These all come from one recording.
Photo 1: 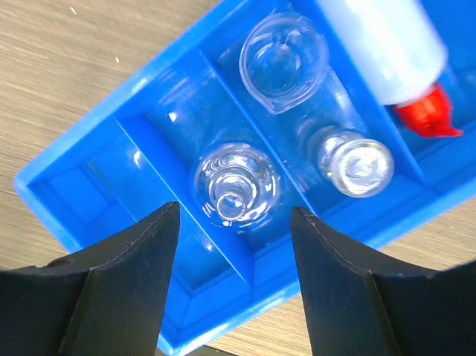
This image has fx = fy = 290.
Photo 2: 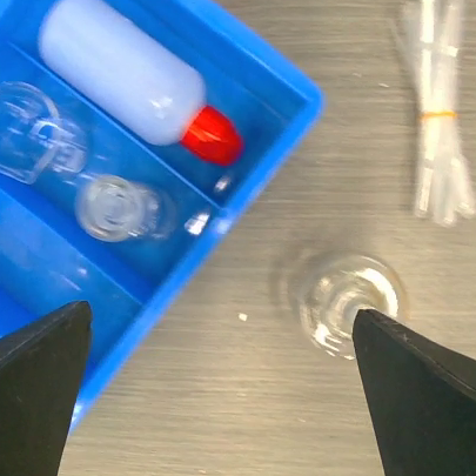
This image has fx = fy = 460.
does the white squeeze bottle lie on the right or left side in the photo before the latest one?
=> Right.
